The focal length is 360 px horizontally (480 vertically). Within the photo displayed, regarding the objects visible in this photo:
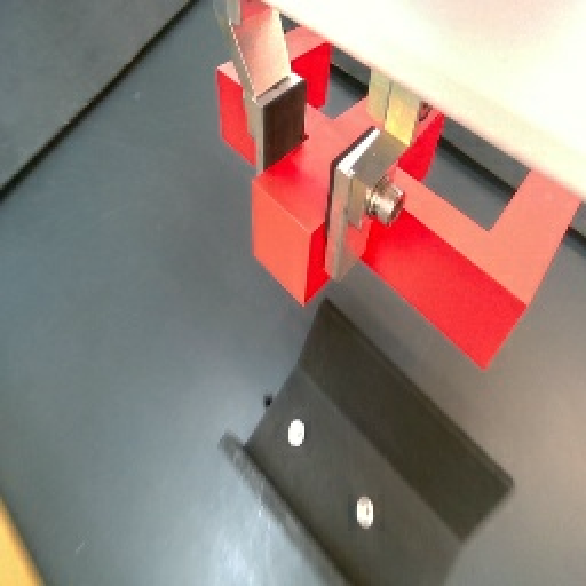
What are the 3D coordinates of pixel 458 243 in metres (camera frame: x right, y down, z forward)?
(0.066, -0.015, 0.136)

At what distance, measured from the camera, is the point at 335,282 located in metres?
0.26

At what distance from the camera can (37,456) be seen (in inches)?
9.38

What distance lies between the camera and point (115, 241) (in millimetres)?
287

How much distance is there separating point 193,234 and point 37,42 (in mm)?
191

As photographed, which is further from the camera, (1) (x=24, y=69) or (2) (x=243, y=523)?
(1) (x=24, y=69)

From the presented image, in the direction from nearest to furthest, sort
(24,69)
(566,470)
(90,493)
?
1. (566,470)
2. (90,493)
3. (24,69)

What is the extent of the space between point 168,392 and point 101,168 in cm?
17.2

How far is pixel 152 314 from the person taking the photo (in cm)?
26.4

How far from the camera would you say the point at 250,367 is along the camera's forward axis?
0.801 ft

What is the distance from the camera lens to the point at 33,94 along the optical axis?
1.012 ft

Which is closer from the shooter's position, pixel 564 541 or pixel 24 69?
pixel 564 541

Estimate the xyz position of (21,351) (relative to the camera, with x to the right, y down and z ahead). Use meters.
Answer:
(-0.197, 0.031, 0.264)

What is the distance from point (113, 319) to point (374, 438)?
0.20 meters

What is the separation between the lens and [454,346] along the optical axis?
23.5 cm

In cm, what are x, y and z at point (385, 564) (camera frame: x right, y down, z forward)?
(5.4, 11.0, 19.4)

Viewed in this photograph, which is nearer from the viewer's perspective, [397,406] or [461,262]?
[461,262]

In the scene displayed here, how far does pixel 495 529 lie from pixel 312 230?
6.81 inches

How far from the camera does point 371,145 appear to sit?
4.76 inches

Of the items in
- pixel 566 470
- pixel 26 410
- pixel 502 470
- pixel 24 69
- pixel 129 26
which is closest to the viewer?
pixel 502 470

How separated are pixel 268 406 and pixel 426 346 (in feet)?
0.35

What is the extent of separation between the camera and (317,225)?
0.14 metres

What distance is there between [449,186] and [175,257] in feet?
0.71
